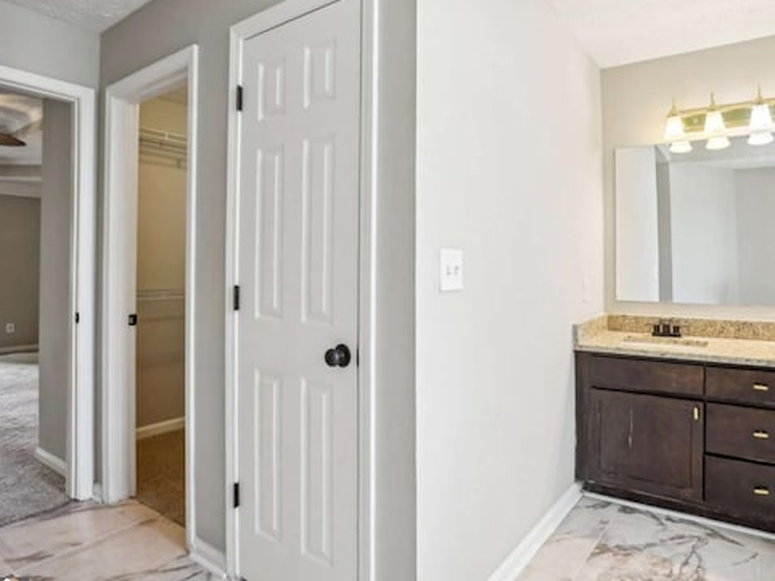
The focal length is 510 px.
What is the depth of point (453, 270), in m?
1.634
